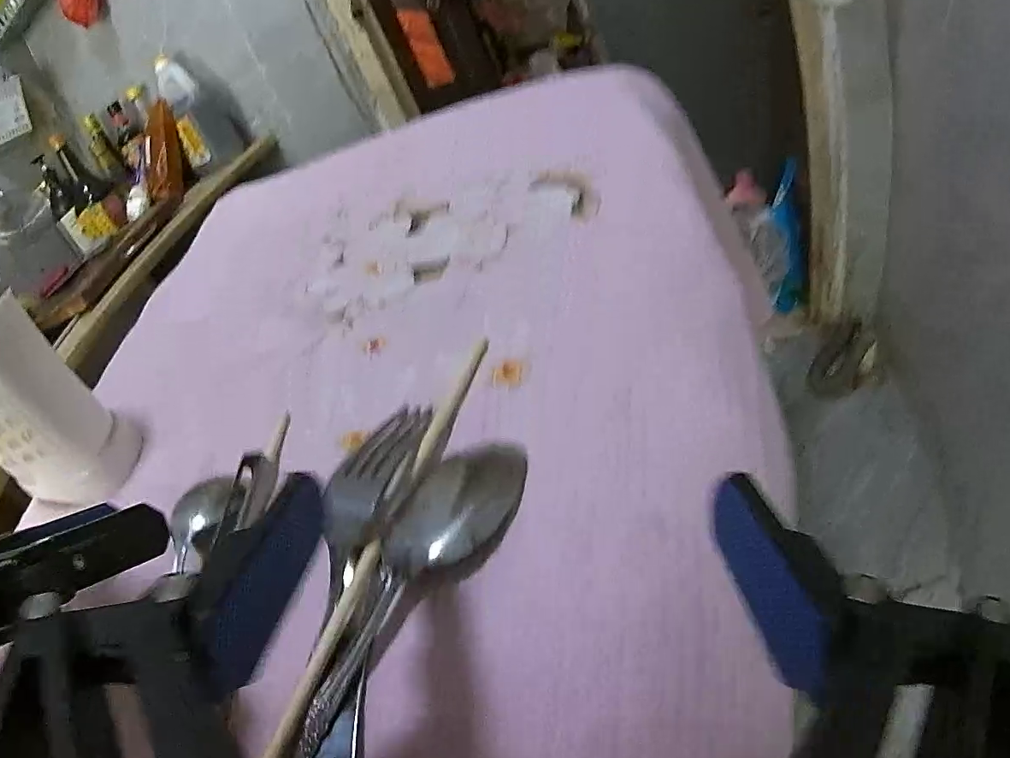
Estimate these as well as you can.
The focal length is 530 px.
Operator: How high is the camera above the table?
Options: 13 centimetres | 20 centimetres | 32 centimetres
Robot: 13 centimetres
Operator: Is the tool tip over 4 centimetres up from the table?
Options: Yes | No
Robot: No
